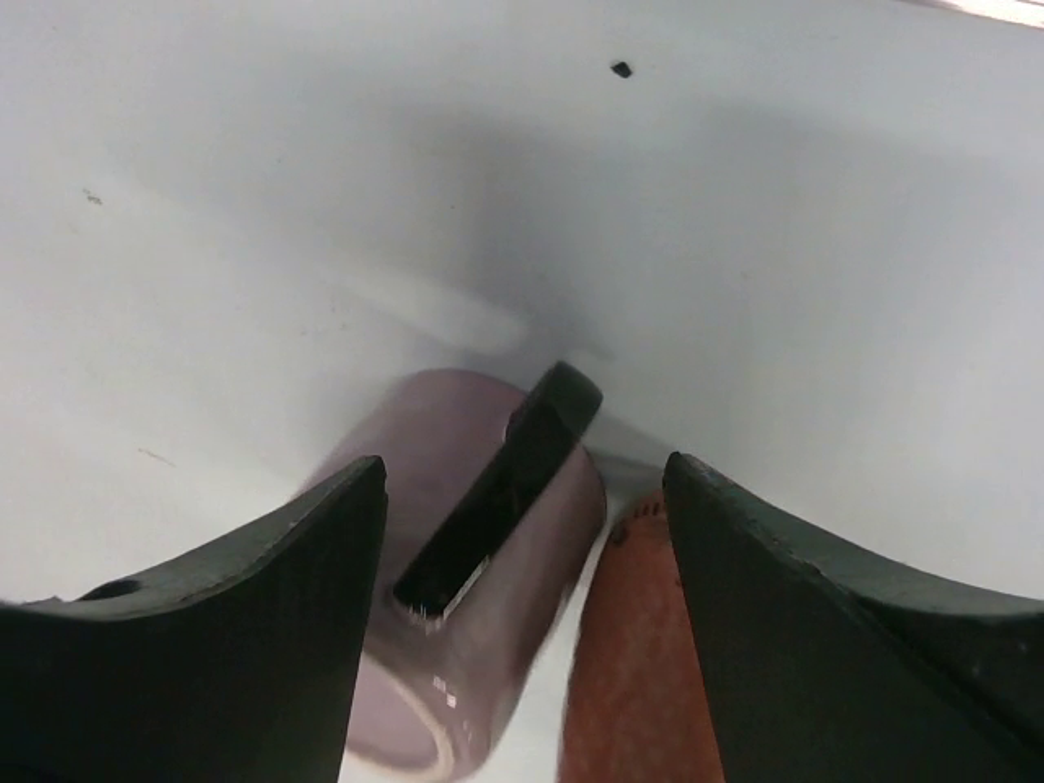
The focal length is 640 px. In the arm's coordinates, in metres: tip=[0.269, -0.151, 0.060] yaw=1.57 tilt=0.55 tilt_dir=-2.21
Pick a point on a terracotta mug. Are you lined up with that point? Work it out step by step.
Terracotta mug: at (628, 687)
Spot straight below the gripper: (524, 467)
Offset right in the image ~ 0.034 m
Offset up in the image ~ -0.043 m
Image right, in the arm's axes = (cos(yaw), sin(yaw)) = (cos(1.57), sin(1.57)) = (0.001, 1.000)
Image up, in the arm's axes = (-sin(yaw), cos(yaw)) = (-1.000, 0.001)
Move = offset right * image right + offset up * image up = 0.034 * (0.001, 1.000) + (-0.043) * (-1.000, 0.001) = (0.043, 0.034) m
Target = tip + move = (0.269, -0.151) + (0.043, 0.034) = (0.312, -0.117) m
Length of the move = sqrt(0.043**2 + 0.034**2) = 0.055 m
Lined up (within 0.02 m)? 0.055 >= 0.02, so no
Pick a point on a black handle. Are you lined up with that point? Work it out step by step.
Black handle: at (491, 540)
Spot straight below the gripper: (524, 467)
Offset right in the image ~ 0.002 m
Offset up in the image ~ -0.003 m
Image right, in the arm's axes = (cos(yaw), sin(yaw)) = (cos(1.57), sin(1.57)) = (0.001, 1.000)
Image up, in the arm's axes = (-sin(yaw), cos(yaw)) = (-1.000, 0.001)
Move = offset right * image right + offset up * image up = 0.002 * (0.001, 1.000) + (-0.003) * (-1.000, 0.001) = (0.003, 0.002) m
Target = tip + move = (0.269, -0.151) + (0.003, 0.002) = (0.272, -0.149) m
Length of the move = sqrt(0.003**2 + 0.002**2) = 0.004 m
Lined up (within 0.02 m)? 0.004 < 0.02, so yes
